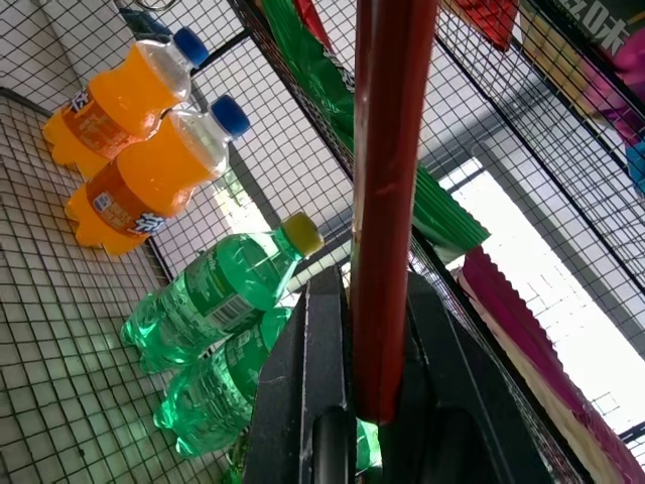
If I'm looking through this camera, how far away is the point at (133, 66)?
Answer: Approximately 33.4 centimeters.
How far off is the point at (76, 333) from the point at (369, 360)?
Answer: That's roughly 28.3 centimeters.
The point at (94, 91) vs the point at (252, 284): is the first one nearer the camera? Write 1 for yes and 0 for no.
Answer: 0
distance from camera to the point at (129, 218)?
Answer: Looks like 32.1 centimeters.
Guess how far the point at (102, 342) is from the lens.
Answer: The point at (102, 342) sits about 29.6 centimeters away.
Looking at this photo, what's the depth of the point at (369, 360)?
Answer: 6.1 centimeters, roughly.
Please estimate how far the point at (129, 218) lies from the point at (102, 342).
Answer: It's about 9.8 centimeters.
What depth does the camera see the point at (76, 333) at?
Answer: Approximately 27.6 centimeters.
